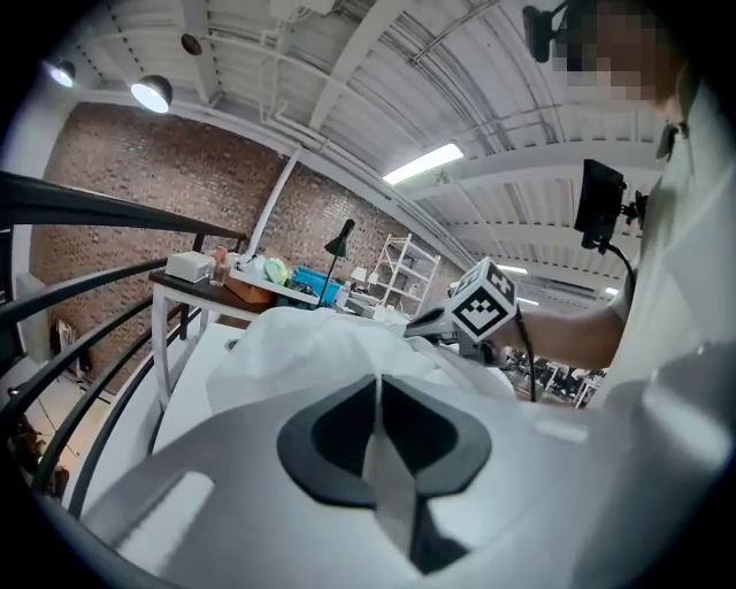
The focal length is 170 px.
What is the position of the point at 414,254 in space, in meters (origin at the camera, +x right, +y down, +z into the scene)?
(0.857, -0.782, 3.515)

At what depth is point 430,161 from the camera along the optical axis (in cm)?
150.2

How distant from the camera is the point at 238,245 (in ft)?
6.75

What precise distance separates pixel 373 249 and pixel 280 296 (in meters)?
2.81

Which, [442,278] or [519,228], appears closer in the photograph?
[519,228]

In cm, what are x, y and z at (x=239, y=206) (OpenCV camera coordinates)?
(-197.5, -127.6, 206.1)

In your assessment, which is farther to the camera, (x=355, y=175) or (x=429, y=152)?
(x=355, y=175)

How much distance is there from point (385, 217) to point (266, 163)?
2.31 metres

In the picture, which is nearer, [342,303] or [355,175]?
[342,303]

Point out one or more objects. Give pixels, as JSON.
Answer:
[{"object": "pillowcase", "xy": [311, 354]}]

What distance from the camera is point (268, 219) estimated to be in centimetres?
231.7

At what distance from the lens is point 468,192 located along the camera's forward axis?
8.161ft

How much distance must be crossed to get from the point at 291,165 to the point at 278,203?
2.018 feet

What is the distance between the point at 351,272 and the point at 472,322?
10.106 feet

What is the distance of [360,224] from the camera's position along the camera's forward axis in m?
3.08

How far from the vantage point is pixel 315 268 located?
9.372ft

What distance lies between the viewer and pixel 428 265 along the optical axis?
4.14 m

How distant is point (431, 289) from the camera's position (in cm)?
444.1
